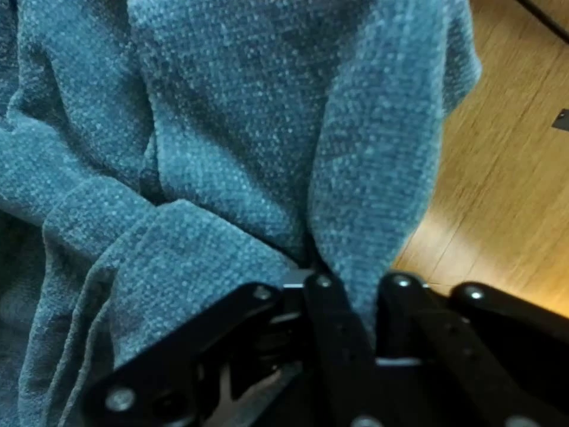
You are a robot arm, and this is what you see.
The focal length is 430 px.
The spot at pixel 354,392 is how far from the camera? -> About 7.6 cm
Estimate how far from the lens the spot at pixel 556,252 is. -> About 109.9 cm
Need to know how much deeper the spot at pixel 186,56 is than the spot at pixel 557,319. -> About 4.5 cm
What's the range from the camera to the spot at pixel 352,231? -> About 13.5 cm
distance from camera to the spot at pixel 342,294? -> About 12.1 cm
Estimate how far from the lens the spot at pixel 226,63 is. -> About 15.6 cm
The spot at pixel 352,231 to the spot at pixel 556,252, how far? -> About 116.1 cm
